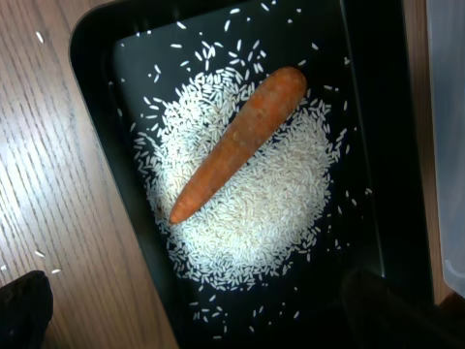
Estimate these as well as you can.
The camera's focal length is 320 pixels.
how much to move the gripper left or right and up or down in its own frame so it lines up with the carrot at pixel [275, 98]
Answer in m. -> right: 0.050 m / up: 0.030 m
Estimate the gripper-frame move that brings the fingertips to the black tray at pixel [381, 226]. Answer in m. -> right: 0.151 m / down: 0.076 m / forward: 0.138 m
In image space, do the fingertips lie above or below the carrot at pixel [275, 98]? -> below
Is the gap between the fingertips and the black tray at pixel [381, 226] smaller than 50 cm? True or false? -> true
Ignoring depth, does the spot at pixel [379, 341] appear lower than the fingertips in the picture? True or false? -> true
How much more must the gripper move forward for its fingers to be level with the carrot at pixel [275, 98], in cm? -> 12.3 cm
